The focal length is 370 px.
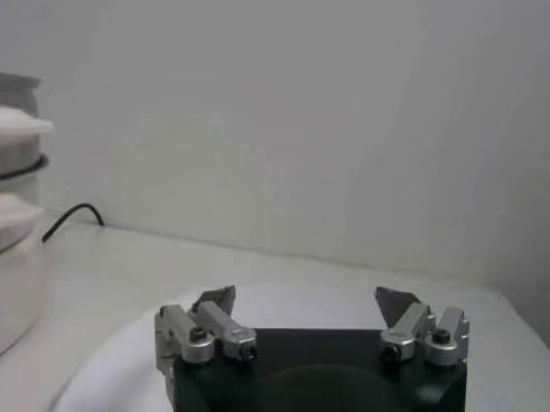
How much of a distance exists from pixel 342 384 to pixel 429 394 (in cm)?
3.0

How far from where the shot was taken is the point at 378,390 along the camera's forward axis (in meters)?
0.126

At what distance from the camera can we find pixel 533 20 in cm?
43.2

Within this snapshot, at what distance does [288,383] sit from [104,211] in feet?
1.856

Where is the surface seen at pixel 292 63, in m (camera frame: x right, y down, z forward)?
(0.025, -0.196, 0.502)

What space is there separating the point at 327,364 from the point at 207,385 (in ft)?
0.151

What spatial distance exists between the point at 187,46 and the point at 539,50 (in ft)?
1.524

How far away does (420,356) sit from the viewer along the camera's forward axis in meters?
0.148

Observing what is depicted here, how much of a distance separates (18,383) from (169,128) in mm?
378

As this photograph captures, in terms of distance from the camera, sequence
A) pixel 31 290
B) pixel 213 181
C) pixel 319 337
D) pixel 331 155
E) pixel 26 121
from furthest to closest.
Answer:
pixel 213 181, pixel 331 155, pixel 31 290, pixel 26 121, pixel 319 337

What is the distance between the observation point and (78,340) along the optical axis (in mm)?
336

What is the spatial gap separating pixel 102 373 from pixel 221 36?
44.2 centimetres

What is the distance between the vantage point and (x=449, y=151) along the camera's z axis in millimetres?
487

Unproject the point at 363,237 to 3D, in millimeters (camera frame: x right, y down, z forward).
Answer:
(132, 47, 540)

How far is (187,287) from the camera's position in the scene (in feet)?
1.472

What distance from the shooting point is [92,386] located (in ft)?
0.828

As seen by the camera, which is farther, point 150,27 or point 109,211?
point 109,211

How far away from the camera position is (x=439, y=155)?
49.0 centimetres

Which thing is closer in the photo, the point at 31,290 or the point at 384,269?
the point at 31,290

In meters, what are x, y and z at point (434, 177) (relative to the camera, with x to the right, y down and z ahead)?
(0.221, -0.040, 0.499)

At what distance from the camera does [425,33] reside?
459 millimetres

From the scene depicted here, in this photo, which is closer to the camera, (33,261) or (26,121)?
(26,121)

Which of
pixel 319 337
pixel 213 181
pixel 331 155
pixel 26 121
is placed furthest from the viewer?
pixel 213 181
